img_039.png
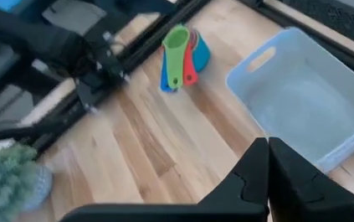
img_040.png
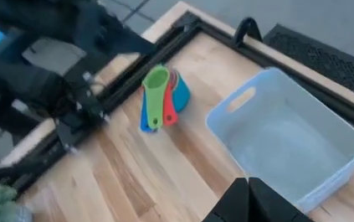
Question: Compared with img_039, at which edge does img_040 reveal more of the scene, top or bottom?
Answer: top

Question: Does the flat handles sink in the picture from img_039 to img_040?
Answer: yes

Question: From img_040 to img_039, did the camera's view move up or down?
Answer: down

